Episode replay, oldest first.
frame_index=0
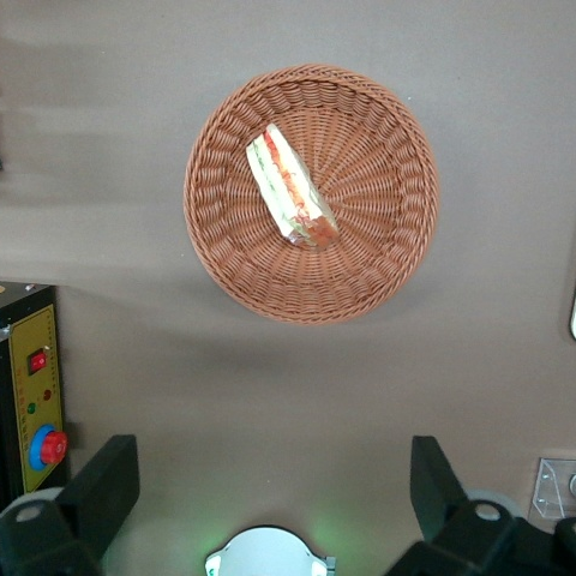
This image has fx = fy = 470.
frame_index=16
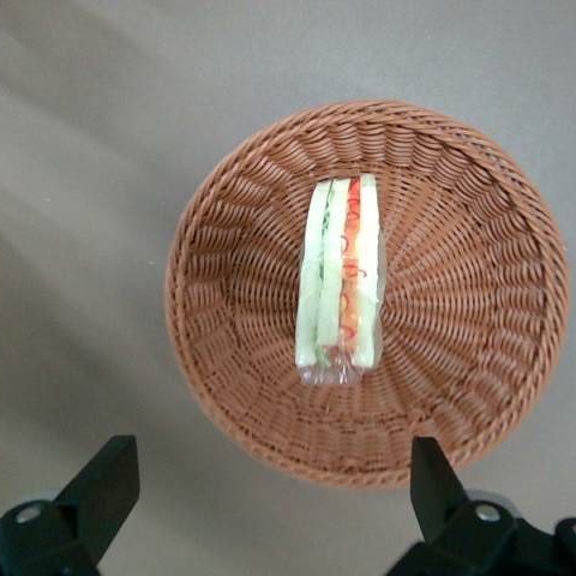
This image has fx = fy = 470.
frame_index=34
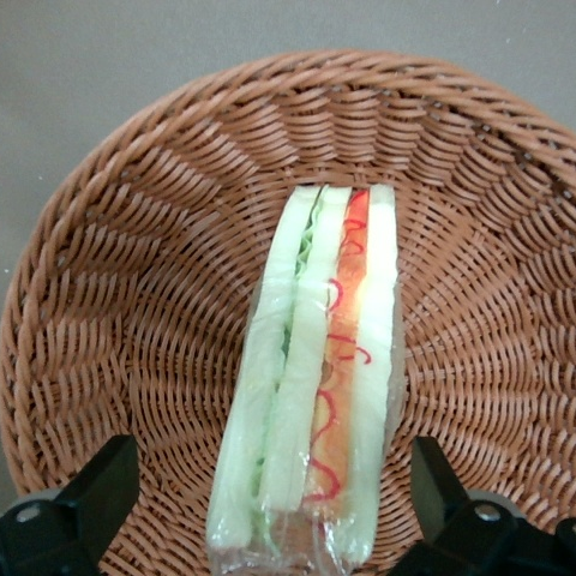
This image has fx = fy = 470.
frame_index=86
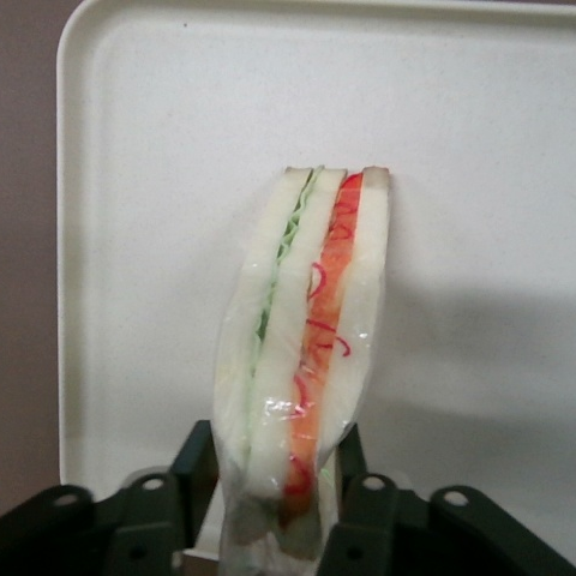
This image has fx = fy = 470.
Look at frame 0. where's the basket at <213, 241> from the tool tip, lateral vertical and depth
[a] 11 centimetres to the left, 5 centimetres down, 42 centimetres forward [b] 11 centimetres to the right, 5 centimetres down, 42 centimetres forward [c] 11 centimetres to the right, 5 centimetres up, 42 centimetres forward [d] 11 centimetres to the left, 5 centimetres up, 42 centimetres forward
[d]

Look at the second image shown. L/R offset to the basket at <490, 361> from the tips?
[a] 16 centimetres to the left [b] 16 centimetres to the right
[b]

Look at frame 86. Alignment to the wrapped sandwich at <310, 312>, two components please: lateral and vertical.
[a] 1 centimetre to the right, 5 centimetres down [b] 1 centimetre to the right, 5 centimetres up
[b]

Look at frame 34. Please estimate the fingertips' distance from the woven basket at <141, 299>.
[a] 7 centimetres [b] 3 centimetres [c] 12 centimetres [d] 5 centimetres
[c]

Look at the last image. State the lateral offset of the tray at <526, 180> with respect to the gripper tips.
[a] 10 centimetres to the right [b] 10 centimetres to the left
[a]

